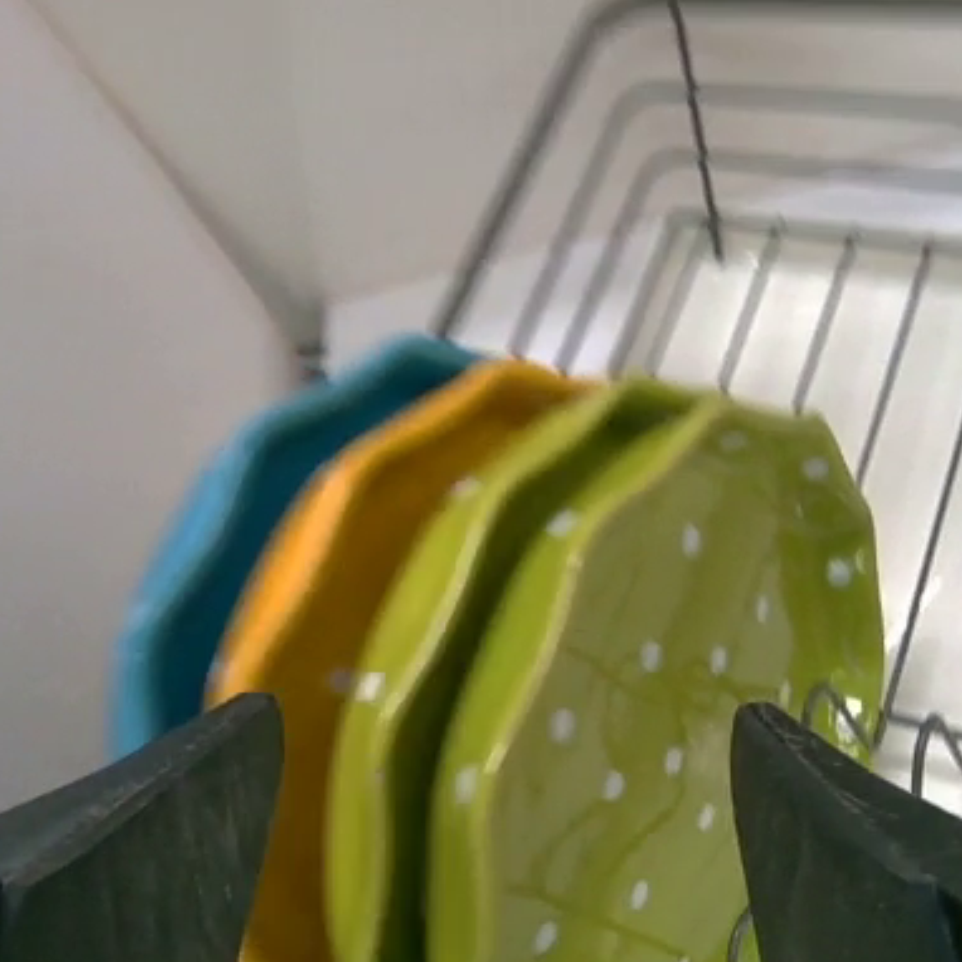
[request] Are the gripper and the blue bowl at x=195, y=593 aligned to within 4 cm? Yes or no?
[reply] No
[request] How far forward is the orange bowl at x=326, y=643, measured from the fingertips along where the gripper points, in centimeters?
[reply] Close to 3.8 cm.
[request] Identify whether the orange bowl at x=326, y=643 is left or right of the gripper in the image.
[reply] Left for the orange bowl at x=326, y=643.
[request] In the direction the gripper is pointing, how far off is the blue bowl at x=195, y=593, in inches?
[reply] Approximately 2.0 in.
